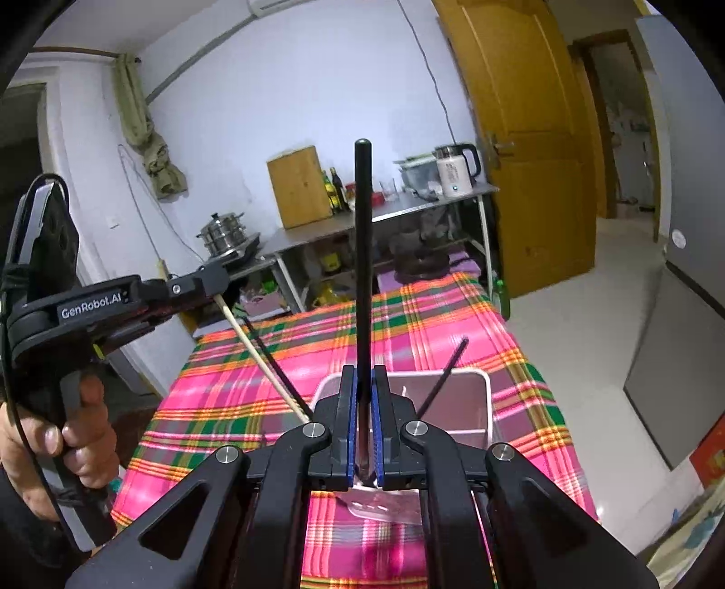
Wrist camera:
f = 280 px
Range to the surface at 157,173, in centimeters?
127.2 cm
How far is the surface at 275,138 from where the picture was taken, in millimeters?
1377 mm
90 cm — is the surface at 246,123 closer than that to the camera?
no
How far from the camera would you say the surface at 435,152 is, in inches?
43.7 in
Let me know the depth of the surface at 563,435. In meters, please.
0.230 m
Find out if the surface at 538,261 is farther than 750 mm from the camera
yes
